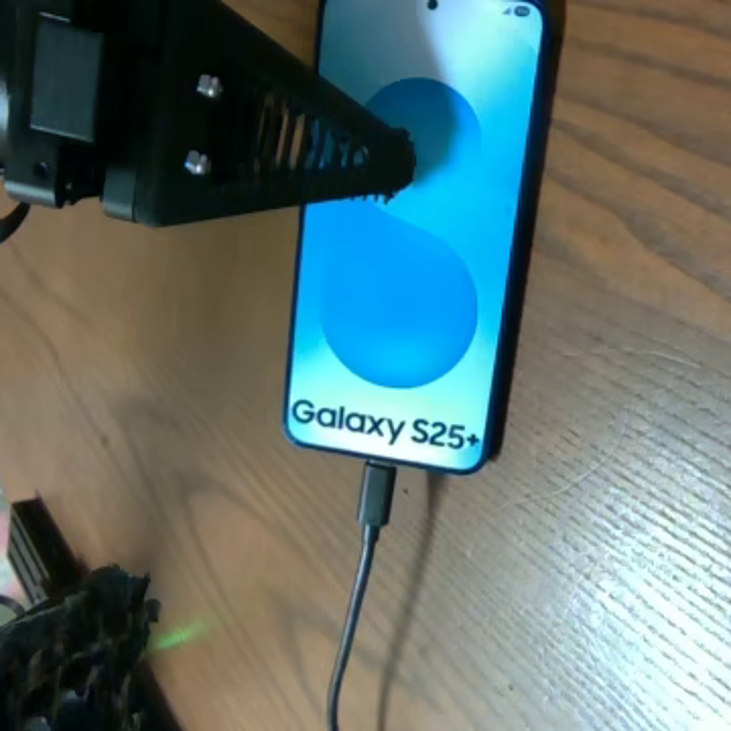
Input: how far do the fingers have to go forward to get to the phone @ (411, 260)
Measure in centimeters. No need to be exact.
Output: Looking down the gripper's axis, the fingertips are behind the phone @ (411, 260) by 15 centimeters.
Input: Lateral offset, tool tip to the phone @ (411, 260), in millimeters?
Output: Relative to the jaws, the side-to-side position of the phone @ (411, 260) is 12 millimeters to the left.
